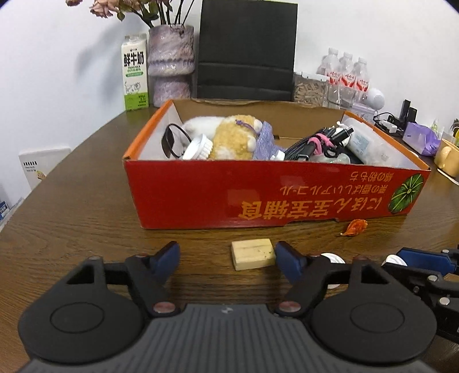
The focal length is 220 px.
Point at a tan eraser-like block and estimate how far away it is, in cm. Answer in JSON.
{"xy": [251, 254], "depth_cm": 15.4}
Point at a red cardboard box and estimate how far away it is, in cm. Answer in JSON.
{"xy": [174, 193], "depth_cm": 15.6}
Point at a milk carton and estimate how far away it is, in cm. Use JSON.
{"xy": [134, 46], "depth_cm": 44.6}
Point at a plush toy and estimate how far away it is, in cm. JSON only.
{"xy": [235, 139], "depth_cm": 23.2}
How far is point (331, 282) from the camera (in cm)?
8.7
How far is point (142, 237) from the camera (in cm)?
17.7
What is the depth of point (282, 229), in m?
0.191
